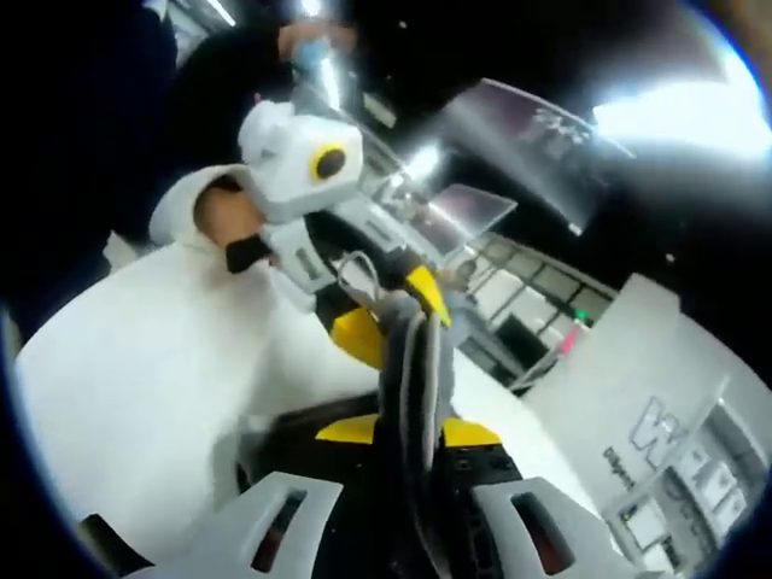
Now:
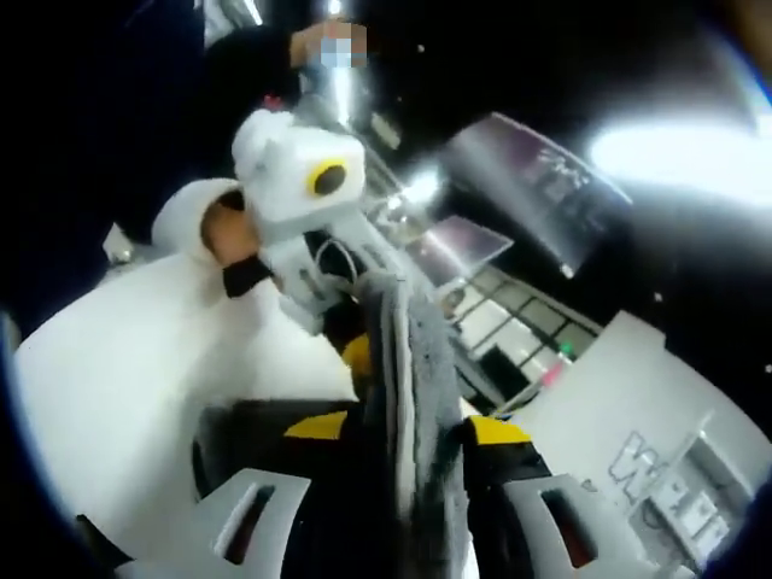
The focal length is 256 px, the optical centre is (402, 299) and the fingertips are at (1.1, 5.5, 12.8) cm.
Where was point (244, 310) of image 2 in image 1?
[251, 289]
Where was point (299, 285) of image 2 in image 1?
[296, 263]
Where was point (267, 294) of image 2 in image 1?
[270, 273]
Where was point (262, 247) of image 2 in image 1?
[264, 226]
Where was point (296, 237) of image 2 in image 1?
[299, 217]
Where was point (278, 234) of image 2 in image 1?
[282, 214]
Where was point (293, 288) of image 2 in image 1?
[290, 266]
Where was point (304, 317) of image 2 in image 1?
[298, 295]
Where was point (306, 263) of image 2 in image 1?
[305, 243]
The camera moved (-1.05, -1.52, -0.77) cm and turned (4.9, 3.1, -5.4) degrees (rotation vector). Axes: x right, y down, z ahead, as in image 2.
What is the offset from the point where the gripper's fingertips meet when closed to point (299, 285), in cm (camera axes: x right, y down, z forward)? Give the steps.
Match in image 1: (296, 263)
Lens distortion: too large to triangulate
Depth ≈ 14.4 cm
Right of the camera ≈ -6.2 cm
Down from the camera ≈ -0.9 cm
Offset = (right, down, depth) - fingertips = (-6.2, -0.9, 14.4) - (1.1, 5.5, 12.8) = (-7.3, -6.4, 1.6) cm
Is that point where the fingertips would close? no
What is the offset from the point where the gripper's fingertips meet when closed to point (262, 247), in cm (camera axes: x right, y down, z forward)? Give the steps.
Match in image 1: (264, 226)
Lens distortion: too large to triangulate
Depth ≈ 14.3 cm
Right of the camera ≈ -8.9 cm
Down from the camera ≈ -3.3 cm
Offset = (right, down, depth) - fingertips = (-8.9, -3.3, 14.3) - (1.1, 5.5, 12.8) = (-10.0, -8.8, 1.5) cm
Is that point where the fingertips would close? no
